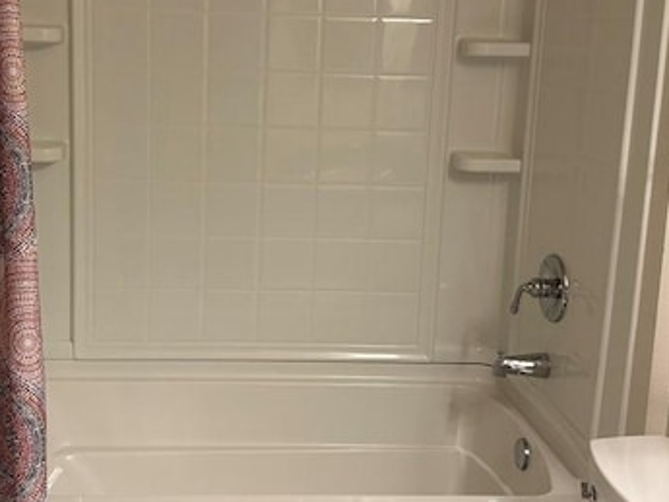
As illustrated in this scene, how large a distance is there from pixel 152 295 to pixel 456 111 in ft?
3.21

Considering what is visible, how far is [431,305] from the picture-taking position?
8.89 ft

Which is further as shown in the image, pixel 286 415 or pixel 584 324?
pixel 286 415

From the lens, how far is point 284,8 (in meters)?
2.46

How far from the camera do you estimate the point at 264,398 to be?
2614 millimetres

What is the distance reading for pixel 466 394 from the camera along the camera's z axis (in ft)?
8.71

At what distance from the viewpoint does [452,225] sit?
2671 mm

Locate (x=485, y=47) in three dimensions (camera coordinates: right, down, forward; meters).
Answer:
(0.39, -0.53, 2.47)

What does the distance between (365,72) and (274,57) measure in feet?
0.82

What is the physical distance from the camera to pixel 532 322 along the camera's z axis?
2.48 meters

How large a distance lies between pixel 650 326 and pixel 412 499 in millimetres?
570

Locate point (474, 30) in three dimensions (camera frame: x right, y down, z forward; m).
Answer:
(0.38, -0.60, 2.55)

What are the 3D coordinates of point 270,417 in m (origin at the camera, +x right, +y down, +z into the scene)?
(-0.18, 0.46, 2.63)

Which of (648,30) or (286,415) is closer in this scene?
(648,30)

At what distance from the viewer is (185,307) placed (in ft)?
8.58

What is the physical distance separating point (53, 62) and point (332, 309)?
1.02 meters

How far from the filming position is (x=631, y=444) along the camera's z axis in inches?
66.5

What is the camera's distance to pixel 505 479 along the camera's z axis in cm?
243

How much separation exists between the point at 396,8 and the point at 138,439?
1.35 m

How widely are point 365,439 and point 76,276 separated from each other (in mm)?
913

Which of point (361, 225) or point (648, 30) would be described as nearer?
point (648, 30)
